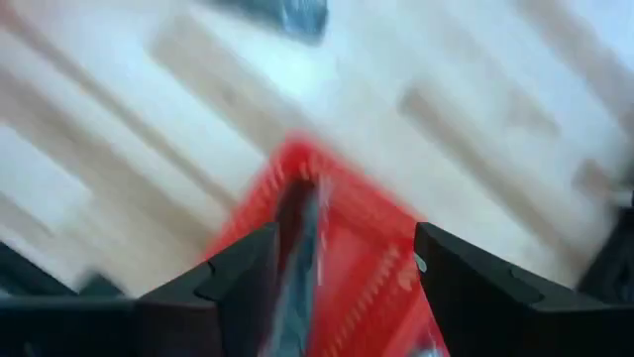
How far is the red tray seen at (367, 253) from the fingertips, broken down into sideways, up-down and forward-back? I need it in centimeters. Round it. right by 3 cm, then down by 8 cm, then forward by 10 cm
